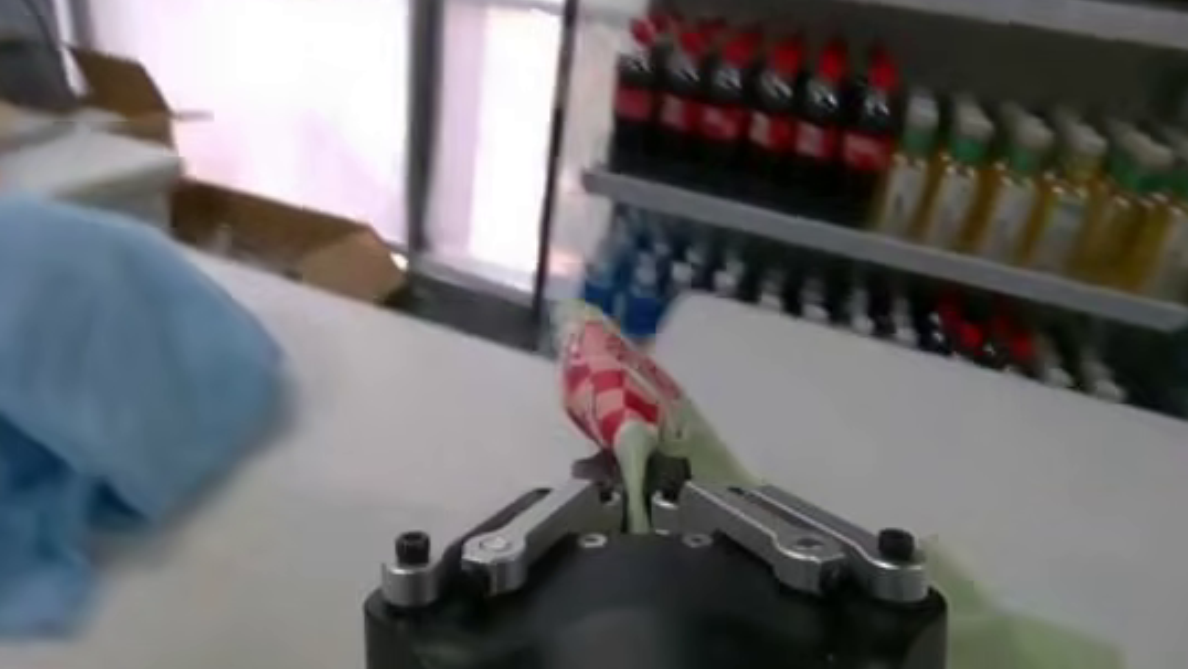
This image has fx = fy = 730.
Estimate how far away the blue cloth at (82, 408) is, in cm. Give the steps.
Real size ≈ 19.4 cm
Edges: (82, 208), (82, 614)
Size in pixels = 614 − 208 = 406 px
Distance = focal length × real size / size in pixels = 730 × 19.4 / 406 = 34.9 cm
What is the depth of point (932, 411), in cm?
53.0
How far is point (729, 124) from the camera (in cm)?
108.7
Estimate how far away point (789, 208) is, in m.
1.103
